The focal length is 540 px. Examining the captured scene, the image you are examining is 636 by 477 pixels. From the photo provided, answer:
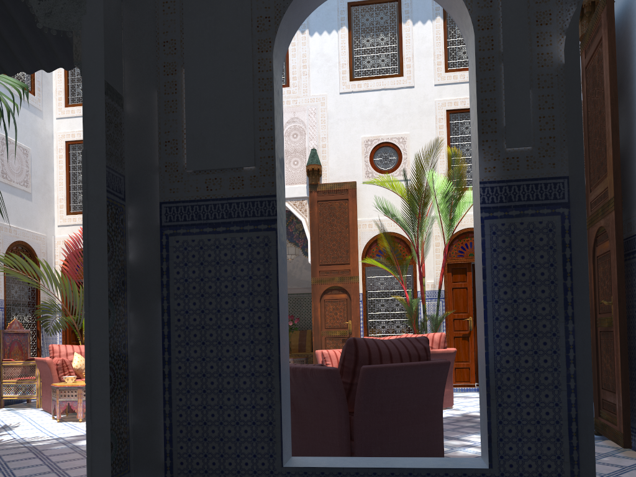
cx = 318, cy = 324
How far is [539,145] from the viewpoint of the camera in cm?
182

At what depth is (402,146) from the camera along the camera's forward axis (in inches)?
255

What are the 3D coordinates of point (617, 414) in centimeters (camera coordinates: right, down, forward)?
(164, 49, 297)

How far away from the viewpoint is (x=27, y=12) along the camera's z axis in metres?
2.63

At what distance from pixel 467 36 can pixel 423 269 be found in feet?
13.3

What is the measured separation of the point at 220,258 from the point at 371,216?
188 inches

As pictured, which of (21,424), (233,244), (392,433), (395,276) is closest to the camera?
(233,244)

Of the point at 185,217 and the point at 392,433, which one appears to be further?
the point at 392,433

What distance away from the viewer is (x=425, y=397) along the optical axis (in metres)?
2.72

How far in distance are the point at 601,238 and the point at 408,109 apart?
3.90 meters

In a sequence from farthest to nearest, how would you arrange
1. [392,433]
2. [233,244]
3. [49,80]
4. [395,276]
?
[49,80] > [395,276] > [392,433] > [233,244]

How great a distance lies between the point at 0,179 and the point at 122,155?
16.8 feet

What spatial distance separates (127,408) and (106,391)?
0.96ft

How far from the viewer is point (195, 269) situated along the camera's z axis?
78.0 inches

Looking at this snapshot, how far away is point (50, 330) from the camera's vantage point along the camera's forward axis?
6937mm

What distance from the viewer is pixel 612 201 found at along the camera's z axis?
295 centimetres

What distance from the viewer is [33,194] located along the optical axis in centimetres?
669

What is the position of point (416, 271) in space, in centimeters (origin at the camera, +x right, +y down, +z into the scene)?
(116, -63, 643)

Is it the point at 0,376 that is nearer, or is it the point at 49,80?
the point at 0,376

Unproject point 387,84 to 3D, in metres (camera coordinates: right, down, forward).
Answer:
(0.84, -2.88, 6.52)

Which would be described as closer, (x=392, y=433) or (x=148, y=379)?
(x=148, y=379)

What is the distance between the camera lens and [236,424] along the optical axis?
195cm

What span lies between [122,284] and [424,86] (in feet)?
18.3
